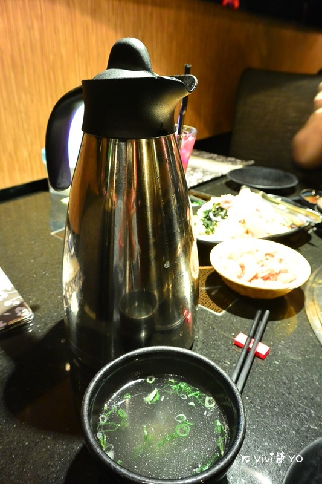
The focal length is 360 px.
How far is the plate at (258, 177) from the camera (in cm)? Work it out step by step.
Opposite edges: (227, 173), (297, 184)
Actual size ≈ 16.9 cm
Size in the image = √((297 - 227)² + (184 - 173)²) = 71 px
Depth = focal length × actual size / size in the image = 360 × 16.9 / 71 = 85.7 cm
